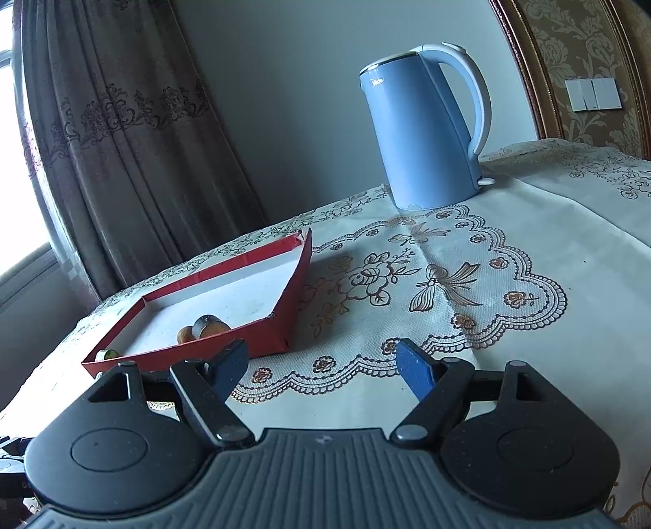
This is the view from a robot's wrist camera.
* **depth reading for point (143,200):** 950 millimeters
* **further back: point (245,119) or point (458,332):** point (245,119)
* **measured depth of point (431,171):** 390 millimeters
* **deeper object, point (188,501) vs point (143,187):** point (143,187)
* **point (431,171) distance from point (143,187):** 994 millimeters
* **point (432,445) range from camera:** 55 millimeters
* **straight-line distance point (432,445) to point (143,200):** 1160 millimeters
